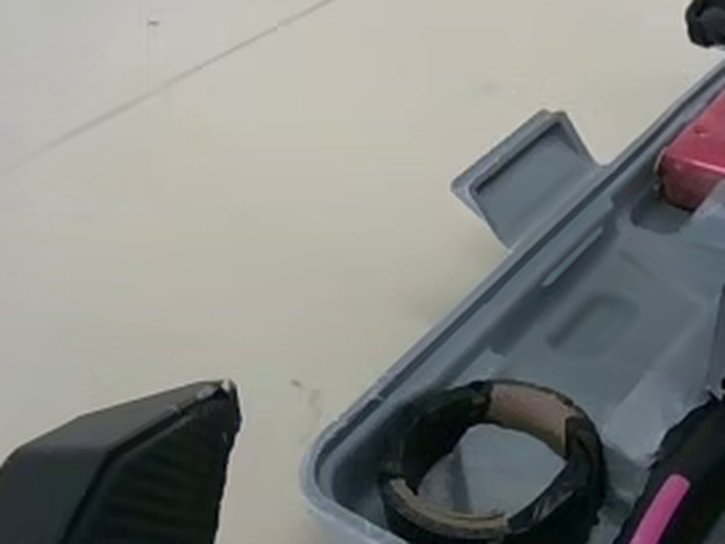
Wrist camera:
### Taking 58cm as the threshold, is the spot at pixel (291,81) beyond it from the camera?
No.

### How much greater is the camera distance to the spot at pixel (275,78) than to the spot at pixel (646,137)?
The front-to-back separation from the spot at pixel (646,137) back to the spot at pixel (275,78) is 10.1cm.

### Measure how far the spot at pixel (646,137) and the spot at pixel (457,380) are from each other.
The distance from the spot at pixel (646,137) to the spot at pixel (457,380) is 8.9cm.

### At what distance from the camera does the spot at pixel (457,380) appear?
The distance from the camera to the spot at pixel (457,380) comes out to 21.9cm.

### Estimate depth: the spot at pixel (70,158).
The spot at pixel (70,158) appears at a camera distance of 34.3cm.

